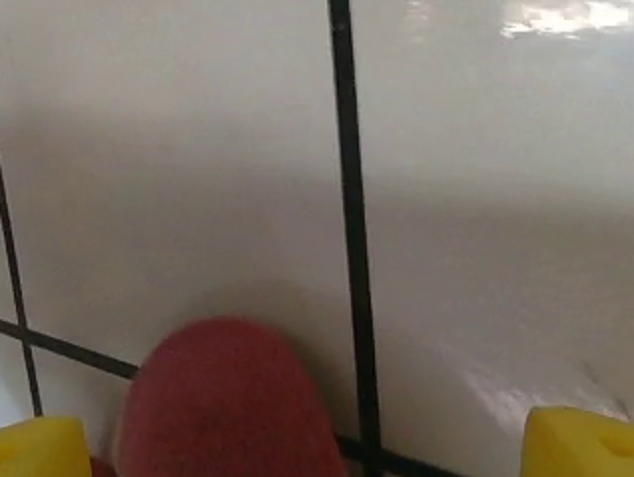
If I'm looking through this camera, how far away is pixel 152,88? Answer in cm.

approx. 14.0 cm

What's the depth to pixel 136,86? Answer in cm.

approx. 14.3 cm

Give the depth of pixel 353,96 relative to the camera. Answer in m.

approx. 0.115 m

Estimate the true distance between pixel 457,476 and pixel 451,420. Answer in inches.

approx. 0.4 in

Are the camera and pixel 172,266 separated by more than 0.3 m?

nope

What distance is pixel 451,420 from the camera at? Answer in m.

approx. 0.122 m

